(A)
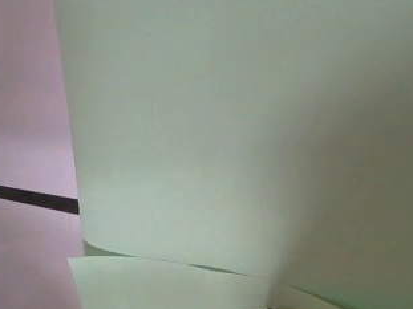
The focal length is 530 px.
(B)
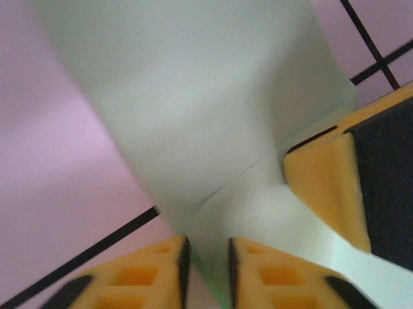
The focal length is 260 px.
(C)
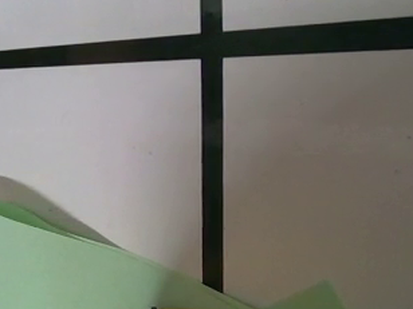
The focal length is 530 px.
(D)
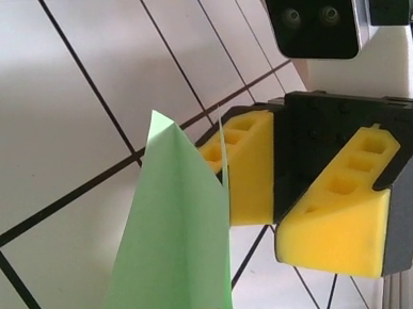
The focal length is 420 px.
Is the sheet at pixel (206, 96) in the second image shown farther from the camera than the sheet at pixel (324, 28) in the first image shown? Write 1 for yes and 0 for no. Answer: 1
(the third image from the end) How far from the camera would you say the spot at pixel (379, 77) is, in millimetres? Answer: 116mm
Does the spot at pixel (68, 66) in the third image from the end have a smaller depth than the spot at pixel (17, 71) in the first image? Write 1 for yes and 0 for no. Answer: 1
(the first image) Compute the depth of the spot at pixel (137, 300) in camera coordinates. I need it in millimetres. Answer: 121mm
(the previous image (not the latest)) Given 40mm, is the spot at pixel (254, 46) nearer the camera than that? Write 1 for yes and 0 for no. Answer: 0
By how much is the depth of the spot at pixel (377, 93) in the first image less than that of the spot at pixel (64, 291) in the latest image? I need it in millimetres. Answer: 96mm
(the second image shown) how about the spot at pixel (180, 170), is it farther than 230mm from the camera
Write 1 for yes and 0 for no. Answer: 0
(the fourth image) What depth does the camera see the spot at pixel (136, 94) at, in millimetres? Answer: 264mm
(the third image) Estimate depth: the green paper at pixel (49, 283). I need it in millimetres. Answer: 109mm
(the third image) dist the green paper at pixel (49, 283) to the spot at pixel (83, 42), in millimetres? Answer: 51mm
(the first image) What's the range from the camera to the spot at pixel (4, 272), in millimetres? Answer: 168mm
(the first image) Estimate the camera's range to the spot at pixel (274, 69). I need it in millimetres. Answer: 86mm
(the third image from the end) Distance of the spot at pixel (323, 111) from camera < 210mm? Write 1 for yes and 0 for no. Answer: 1
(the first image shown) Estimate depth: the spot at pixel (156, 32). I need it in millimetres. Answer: 104mm
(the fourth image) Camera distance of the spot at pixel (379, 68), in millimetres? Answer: 191mm
